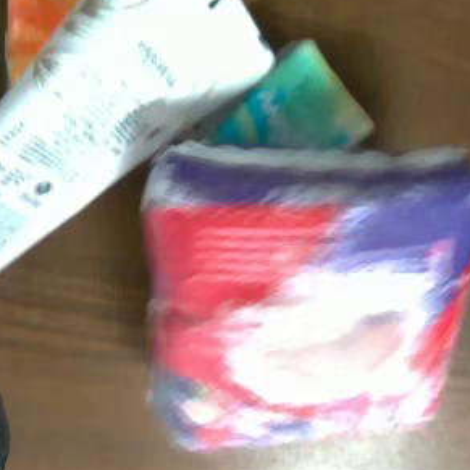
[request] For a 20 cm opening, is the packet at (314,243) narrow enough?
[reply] yes
